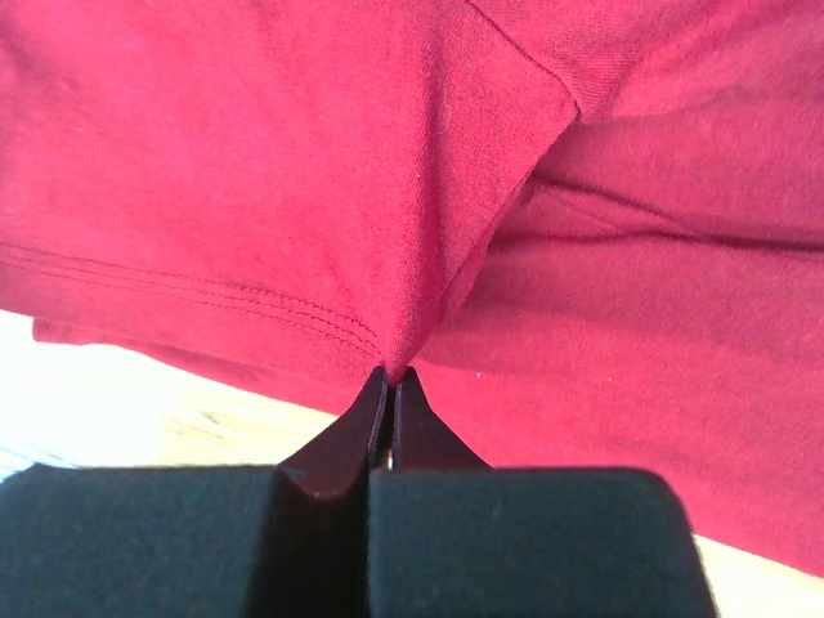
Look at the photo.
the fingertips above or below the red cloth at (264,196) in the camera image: below
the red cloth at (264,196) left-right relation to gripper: left
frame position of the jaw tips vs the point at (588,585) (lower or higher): higher
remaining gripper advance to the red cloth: 0.044 m
